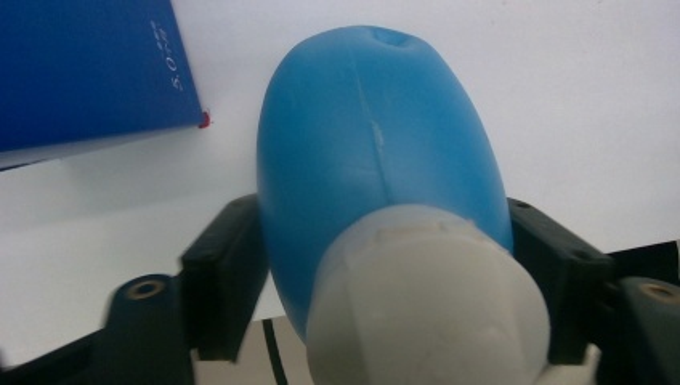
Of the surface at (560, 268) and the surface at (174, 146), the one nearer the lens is the surface at (560, 268).
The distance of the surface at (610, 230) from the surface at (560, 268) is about 23.8 centimeters.
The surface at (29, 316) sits 25.2 centimeters from the camera.
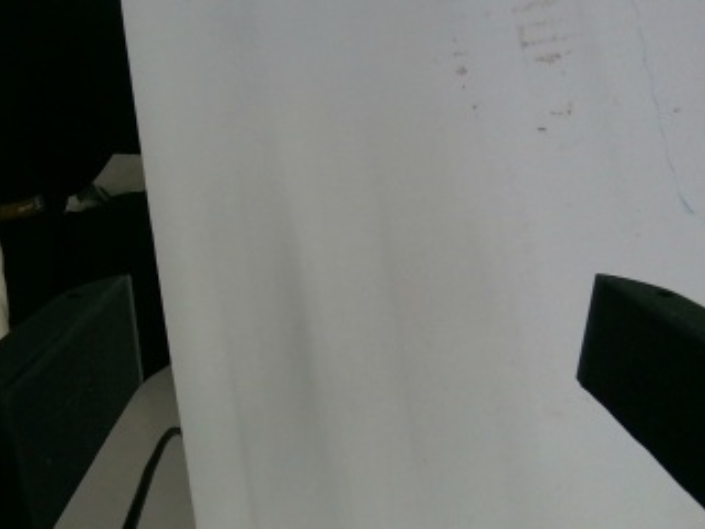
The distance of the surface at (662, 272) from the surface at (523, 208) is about 9.4 centimeters.
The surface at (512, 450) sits 26.8 centimeters from the camera.
